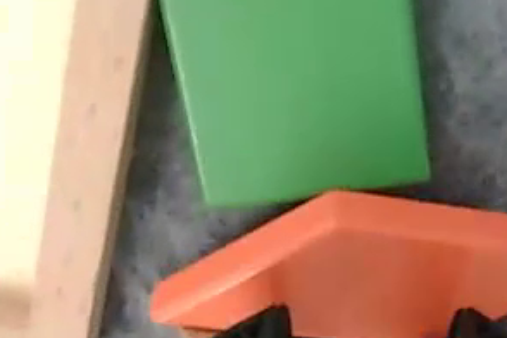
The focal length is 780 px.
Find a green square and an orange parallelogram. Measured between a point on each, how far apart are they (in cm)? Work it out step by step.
Green square: pixel (292, 47), depth ~ 11.4 cm
Orange parallelogram: pixel (364, 268), depth ~ 11.5 cm
Difference across the image ~ 3.4 cm
Depth difference = 11.5 - 11.4 = 0.1 cm
Total distance = sqrt(difference across the image**2 + depth difference**2) = sqrt(3.4**2 + 0.1**2) = 3.4 cm
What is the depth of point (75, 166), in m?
0.12
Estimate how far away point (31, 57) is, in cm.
12.2
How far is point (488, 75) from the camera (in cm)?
12.4
